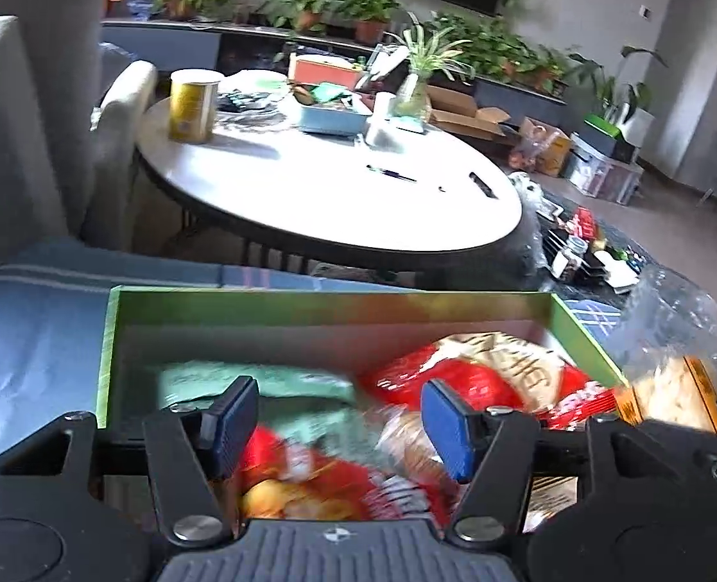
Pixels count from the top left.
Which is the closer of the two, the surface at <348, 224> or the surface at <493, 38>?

the surface at <348, 224>

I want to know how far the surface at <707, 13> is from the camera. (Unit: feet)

9.0 feet

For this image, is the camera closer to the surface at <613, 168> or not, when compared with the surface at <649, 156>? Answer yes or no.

yes

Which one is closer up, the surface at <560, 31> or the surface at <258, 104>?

the surface at <258, 104>

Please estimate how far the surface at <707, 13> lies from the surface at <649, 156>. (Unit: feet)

4.8 feet

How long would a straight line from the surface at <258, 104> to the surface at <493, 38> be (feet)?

6.3 feet

